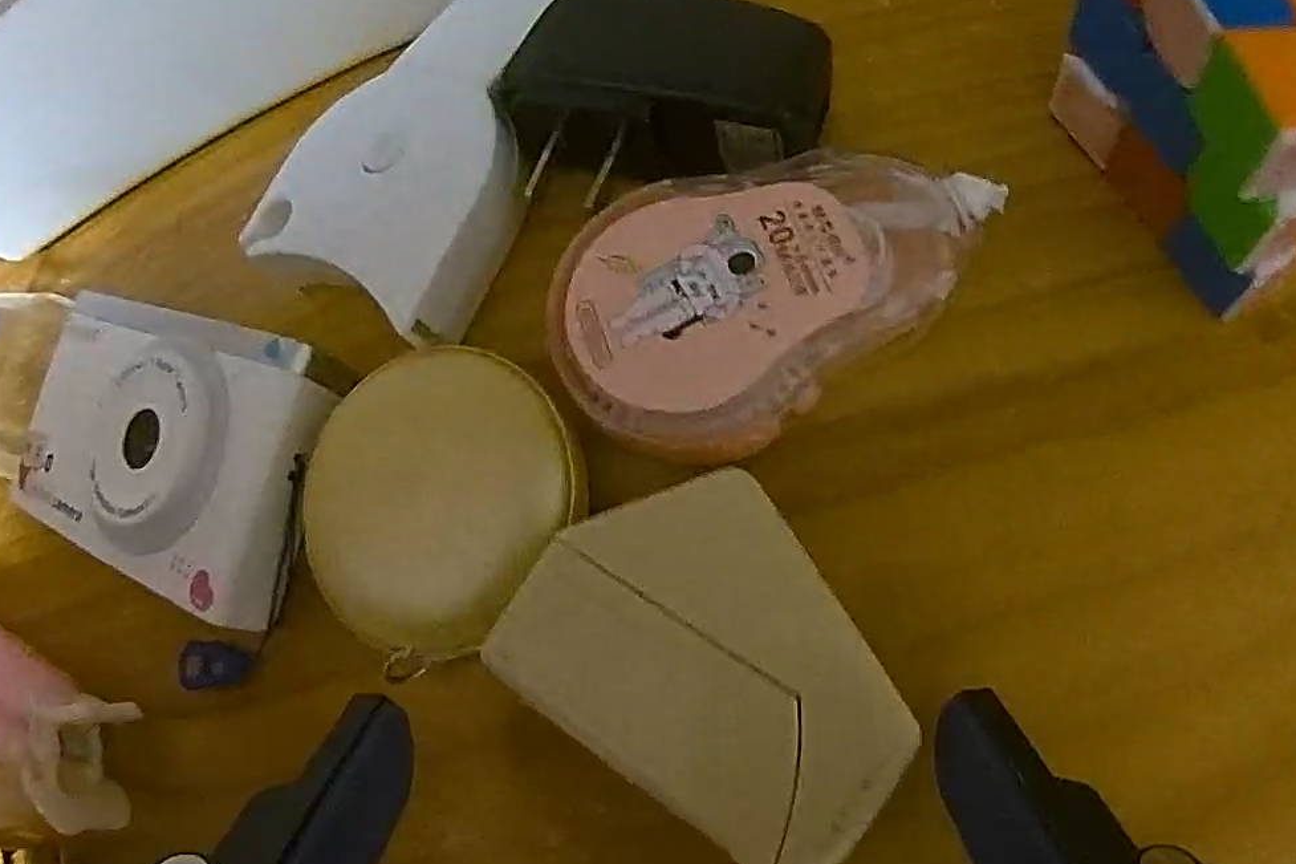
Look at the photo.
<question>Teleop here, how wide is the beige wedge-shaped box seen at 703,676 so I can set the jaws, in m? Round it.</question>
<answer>0.04 metres</answer>
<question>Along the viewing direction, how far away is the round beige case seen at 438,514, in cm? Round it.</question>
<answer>13 centimetres</answer>
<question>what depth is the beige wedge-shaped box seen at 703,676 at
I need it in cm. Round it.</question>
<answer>11 centimetres</answer>
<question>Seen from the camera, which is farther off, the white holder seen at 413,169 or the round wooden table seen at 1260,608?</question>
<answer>The white holder</answer>
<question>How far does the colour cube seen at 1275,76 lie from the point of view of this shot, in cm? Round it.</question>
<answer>8 centimetres</answer>
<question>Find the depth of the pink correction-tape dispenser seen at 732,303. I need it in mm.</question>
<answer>125 millimetres</answer>
